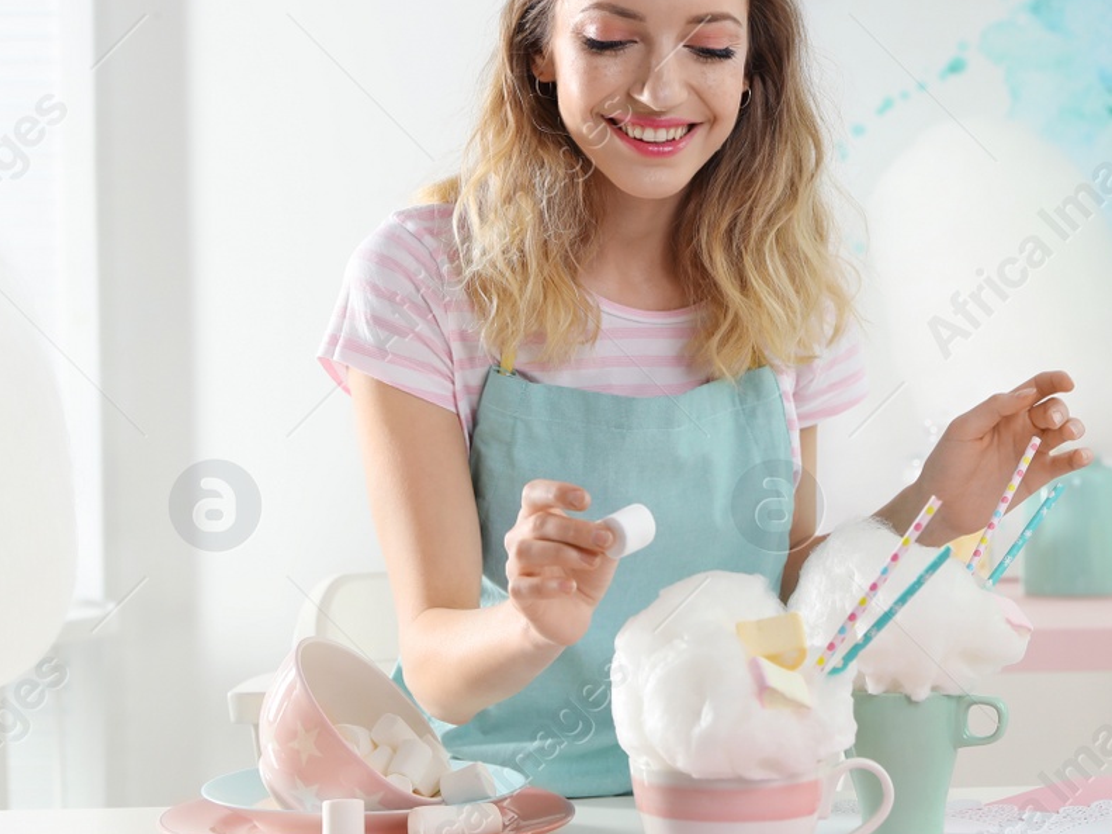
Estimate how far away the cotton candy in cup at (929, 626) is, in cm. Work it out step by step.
Opposite edges: (808, 558), (1022, 658)
Real size ≈ 14.2 cm
Size in the image = sqrt((1022 - 808)^2 + (658 - 558)^2) = 236 px
Focal length ≈ 1750 px
Distance from the camera = focal length * real size / size in the image = 1750 * 14.2 / 236 = 105.3 cm
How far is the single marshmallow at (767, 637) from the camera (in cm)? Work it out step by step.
Opposite edges: (736, 634), (805, 634)
Real size ≈ 3.7 cm
Size in the image = 805 - 736 = 69 px
Distance from the camera = focal length * real size / size in the image = 1750 * 3.7 / 69 = 93.8 cm
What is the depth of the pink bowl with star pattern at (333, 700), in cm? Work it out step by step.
Opposite edges: (258, 747), (441, 748)
Real size ≈ 11.2 cm
Size in the image = sqrt((441 - 258)^2 + (748 - 747)^2) = 183 px
Distance from the camera = focal length * real size / size in the image = 1750 * 11.2 / 183 = 107.1 cm
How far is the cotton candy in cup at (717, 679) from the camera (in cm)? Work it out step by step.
Opposite edges: (611, 684), (851, 684)
Real size ≈ 12.8 cm
Size in the image = 851 - 611 = 240 px
Distance from the camera = focal length * real size / size in the image = 1750 * 12.8 / 240 = 93.3 cm
